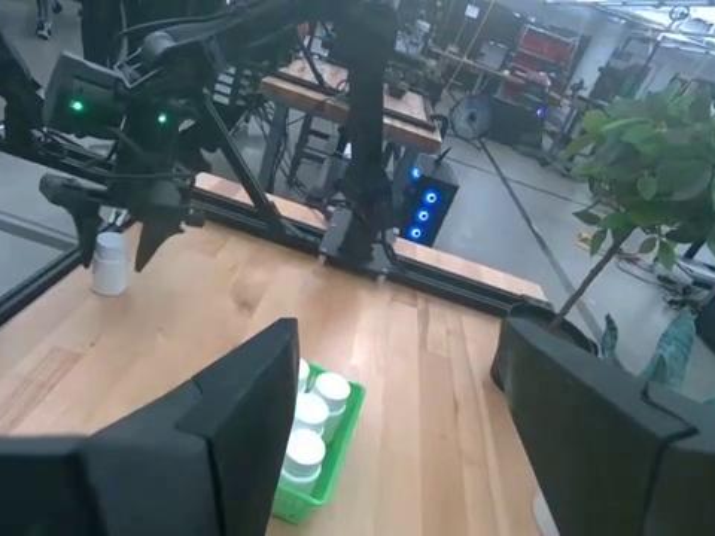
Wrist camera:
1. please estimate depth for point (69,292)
0.575 metres.
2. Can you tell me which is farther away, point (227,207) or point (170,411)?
Point (227,207).
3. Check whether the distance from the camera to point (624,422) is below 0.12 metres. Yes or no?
Yes.
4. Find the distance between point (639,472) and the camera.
0.061 metres.
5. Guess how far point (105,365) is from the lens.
0.498 metres.
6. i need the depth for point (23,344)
0.486 metres.
